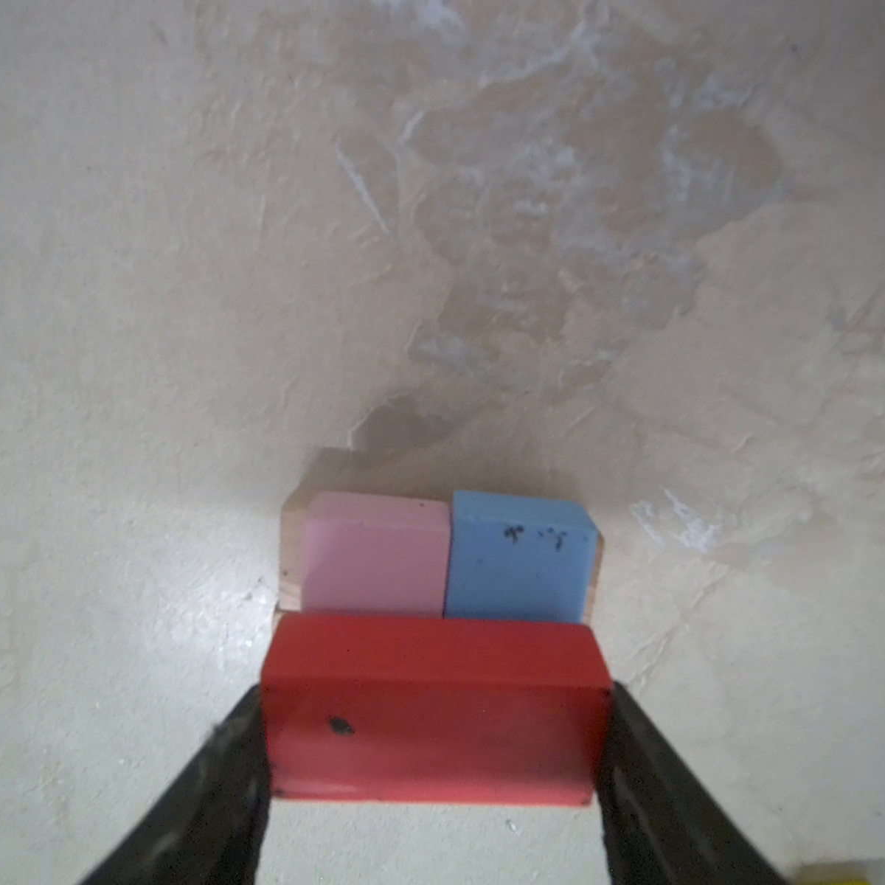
The longest measurement of the red block at [409, 708] is around 6.0 centimetres.
The camera sees the pink block at [375, 542] at a depth of 9.9 centimetres.
